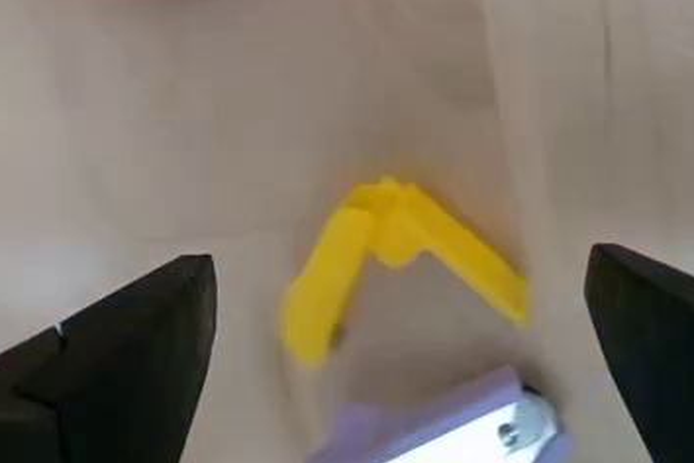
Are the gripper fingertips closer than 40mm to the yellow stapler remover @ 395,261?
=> Yes.
